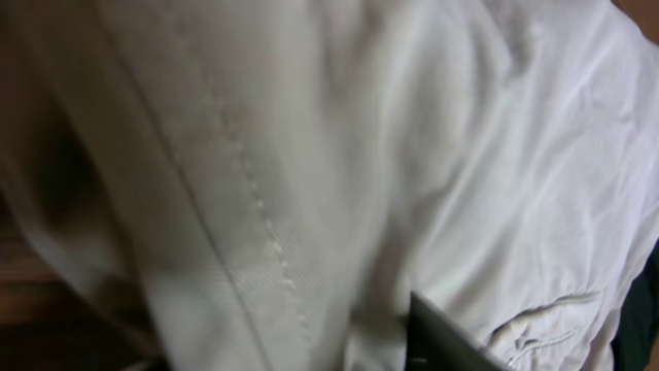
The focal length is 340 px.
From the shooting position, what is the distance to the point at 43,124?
6.7 cm

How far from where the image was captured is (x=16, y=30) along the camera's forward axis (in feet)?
0.205

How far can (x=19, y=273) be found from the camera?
6.8 centimetres

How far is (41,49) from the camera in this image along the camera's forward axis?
65 mm

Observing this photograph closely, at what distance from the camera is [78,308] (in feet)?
0.249

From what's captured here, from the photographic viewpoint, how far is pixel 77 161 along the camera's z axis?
0.233 ft

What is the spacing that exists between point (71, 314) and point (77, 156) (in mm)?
36

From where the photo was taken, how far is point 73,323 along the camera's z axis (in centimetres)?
7.6

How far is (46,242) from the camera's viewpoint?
0.231 feet

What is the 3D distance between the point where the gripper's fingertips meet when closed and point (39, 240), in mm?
69

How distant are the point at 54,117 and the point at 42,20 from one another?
0.019m

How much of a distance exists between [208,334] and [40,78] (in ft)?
0.199

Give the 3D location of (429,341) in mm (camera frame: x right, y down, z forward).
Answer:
(20, 31, 67)

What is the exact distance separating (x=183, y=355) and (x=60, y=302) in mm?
38

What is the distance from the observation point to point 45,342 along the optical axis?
73 millimetres

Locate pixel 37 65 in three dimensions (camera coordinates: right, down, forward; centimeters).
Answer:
(-5.8, -2.4, 6.5)

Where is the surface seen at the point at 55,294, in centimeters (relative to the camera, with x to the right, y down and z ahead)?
(-6.1, 2.4, 7.3)
